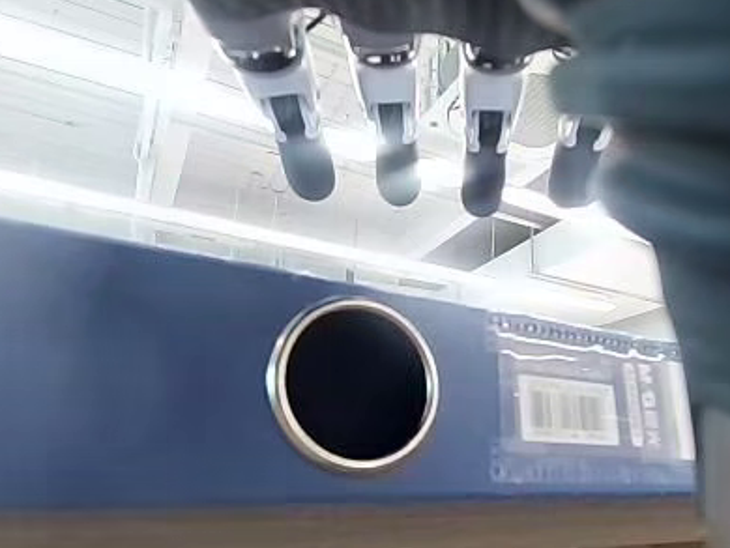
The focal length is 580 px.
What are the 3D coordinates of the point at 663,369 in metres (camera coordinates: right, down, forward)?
(0.058, 0.019, 0.108)

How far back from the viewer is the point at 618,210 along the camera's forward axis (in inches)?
2.57

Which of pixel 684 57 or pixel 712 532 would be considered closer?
pixel 684 57

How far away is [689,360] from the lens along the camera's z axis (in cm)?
6.7

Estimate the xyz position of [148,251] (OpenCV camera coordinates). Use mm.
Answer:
(-26, -2, 74)

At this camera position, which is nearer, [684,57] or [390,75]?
[684,57]

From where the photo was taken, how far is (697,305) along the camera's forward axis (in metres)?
0.062

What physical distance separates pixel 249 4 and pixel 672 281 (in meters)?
0.071

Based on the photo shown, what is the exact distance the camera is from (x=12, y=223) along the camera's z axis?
69 mm

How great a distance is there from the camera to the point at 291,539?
94 mm

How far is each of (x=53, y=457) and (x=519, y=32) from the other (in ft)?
0.264

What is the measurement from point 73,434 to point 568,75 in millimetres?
66

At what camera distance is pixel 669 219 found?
59mm

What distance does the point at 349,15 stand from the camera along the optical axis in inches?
3.51

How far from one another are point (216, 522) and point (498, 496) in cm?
4.0

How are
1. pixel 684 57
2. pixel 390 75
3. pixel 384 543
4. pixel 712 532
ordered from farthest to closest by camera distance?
pixel 390 75
pixel 384 543
pixel 712 532
pixel 684 57

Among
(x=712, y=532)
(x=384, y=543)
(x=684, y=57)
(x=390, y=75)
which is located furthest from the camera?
(x=390, y=75)

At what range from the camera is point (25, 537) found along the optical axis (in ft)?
0.232

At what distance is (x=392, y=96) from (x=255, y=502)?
12.8 cm

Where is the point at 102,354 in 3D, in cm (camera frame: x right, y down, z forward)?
(-2.9, 0.9, 6.9)

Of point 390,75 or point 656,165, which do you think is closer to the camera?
point 656,165

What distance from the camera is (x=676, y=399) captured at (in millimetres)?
107
